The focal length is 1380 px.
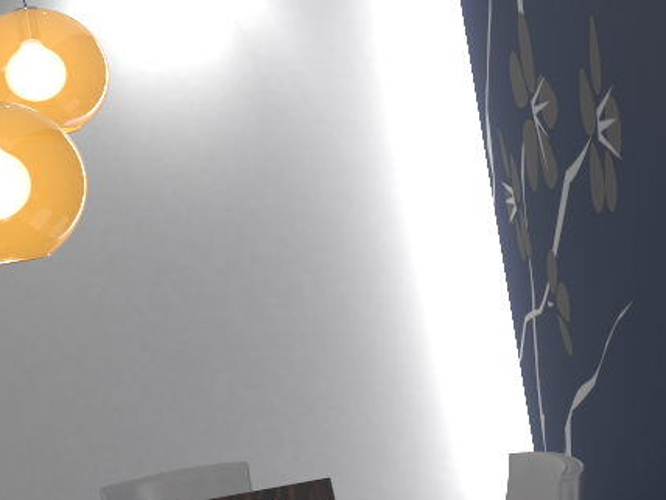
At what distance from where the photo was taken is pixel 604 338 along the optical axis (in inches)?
176

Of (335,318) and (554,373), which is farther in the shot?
(335,318)

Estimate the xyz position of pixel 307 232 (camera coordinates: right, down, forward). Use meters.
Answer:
(-0.12, -0.08, 6.58)

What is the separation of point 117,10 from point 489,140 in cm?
186

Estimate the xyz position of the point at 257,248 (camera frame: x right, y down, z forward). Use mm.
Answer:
(-354, -6, 6572)

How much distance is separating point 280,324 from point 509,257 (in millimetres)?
1180

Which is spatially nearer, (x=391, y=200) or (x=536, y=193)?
(x=536, y=193)

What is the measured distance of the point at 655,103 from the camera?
11.4ft

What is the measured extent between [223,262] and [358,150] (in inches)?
32.8

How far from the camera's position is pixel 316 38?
6592 millimetres

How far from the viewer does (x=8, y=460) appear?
6.52 m

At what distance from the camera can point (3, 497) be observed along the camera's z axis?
21.4 feet

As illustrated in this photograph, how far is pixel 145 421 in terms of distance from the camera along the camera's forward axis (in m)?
6.54

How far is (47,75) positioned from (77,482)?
3556mm

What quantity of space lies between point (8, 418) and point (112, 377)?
51cm

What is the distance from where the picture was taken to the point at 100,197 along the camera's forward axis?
258 inches

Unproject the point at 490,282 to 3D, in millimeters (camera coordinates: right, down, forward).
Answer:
(761, 158, 6610)

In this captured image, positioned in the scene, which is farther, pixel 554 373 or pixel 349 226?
pixel 349 226

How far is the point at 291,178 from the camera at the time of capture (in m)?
6.58

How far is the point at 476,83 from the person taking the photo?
20.4 ft

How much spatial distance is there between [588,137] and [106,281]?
300cm
